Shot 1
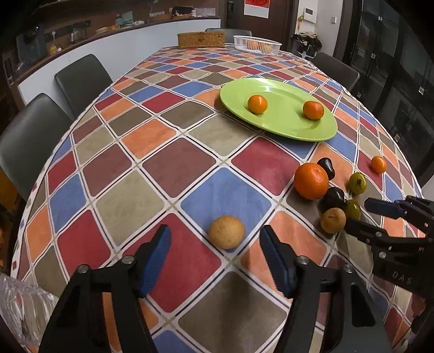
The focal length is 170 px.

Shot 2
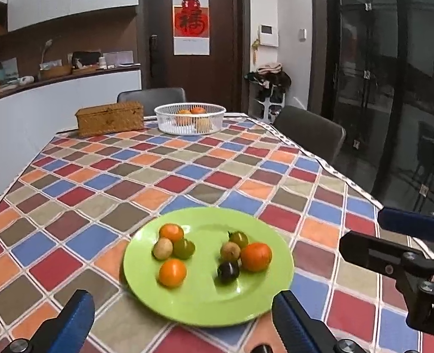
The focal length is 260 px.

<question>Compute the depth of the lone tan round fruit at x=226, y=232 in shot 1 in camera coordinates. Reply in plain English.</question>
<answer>The estimated depth of the lone tan round fruit at x=226, y=232 in shot 1 from the camera is 12.2 cm.</answer>
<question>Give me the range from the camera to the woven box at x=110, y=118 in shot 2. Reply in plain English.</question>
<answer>The woven box at x=110, y=118 in shot 2 has a depth from the camera of 89.7 cm.</answer>
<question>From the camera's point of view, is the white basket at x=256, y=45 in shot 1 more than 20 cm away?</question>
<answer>Yes</answer>
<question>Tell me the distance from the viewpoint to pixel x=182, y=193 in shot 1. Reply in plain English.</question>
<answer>The range from the camera to pixel x=182, y=193 in shot 1 is 16.7 cm.</answer>
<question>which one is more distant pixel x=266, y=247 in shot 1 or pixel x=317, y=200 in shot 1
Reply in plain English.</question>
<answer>Checking pixel x=266, y=247 in shot 1 against pixel x=317, y=200 in shot 1, the farther from the camera turns out to be pixel x=317, y=200 in shot 1.</answer>
